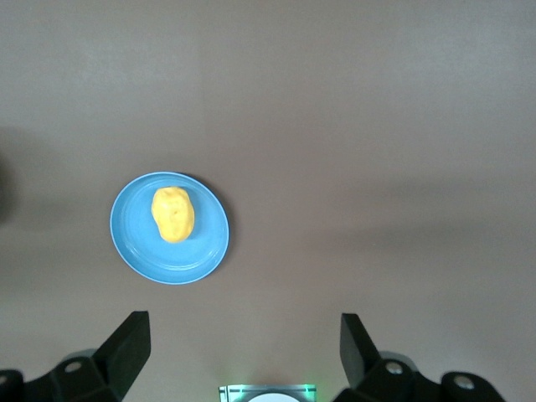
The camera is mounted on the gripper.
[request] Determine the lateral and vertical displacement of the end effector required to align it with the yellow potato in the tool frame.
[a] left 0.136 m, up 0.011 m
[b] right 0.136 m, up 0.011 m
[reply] [a] left 0.136 m, up 0.011 m
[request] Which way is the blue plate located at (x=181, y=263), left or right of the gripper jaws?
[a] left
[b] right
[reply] [a] left
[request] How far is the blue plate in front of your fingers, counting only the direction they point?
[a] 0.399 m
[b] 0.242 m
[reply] [a] 0.399 m
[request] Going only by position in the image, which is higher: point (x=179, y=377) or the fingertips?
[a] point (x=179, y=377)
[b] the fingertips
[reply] [b] the fingertips
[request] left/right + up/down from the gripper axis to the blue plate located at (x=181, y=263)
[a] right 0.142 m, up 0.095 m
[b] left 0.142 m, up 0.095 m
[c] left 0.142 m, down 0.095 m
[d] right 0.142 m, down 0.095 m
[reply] [c] left 0.142 m, down 0.095 m
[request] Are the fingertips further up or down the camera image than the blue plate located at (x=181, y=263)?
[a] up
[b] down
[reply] [b] down
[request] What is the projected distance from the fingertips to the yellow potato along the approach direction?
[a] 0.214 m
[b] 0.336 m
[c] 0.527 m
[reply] [b] 0.336 m
